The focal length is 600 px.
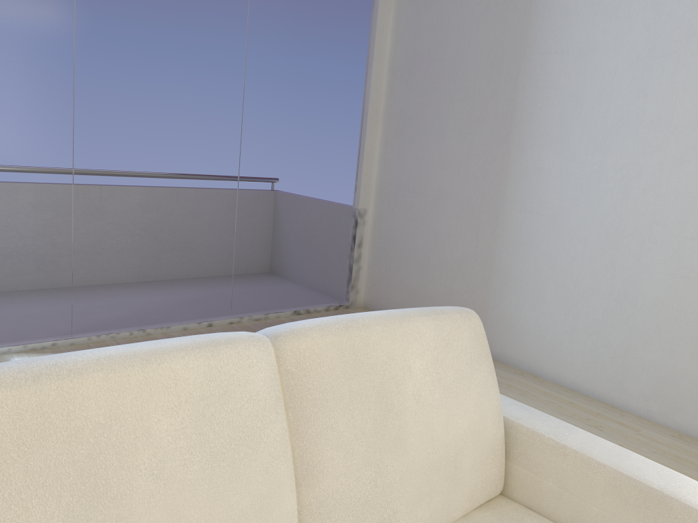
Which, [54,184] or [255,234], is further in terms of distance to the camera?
[255,234]

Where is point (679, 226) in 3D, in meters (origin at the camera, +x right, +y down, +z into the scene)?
(1.60, -0.17, 2.93)

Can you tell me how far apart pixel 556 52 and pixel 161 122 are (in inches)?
89.1

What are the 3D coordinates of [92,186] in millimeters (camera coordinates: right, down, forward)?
(-1390, -404, 3274)

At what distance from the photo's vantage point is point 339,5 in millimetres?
4064

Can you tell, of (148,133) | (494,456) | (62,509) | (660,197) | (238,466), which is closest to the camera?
(62,509)

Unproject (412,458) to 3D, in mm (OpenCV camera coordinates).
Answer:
(138, 427, 1309)

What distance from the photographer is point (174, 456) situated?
3.21 ft

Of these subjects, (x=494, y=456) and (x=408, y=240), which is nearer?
(x=494, y=456)

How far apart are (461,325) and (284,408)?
539 mm

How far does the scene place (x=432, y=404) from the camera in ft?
4.50

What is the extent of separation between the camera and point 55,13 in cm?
299

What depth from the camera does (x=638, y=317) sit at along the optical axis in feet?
10.2

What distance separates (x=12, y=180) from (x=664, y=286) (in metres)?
3.29

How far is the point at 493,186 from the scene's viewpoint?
374cm

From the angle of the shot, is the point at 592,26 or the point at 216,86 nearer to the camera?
the point at 592,26

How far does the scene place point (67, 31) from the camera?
9.99 ft

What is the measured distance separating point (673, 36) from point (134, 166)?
286 centimetres

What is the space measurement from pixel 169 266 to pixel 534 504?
2702 millimetres

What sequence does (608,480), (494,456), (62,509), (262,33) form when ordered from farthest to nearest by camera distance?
(262,33) > (494,456) > (608,480) > (62,509)

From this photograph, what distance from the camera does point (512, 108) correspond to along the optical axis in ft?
11.8

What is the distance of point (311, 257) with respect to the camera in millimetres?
4355

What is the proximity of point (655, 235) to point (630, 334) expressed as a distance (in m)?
0.53
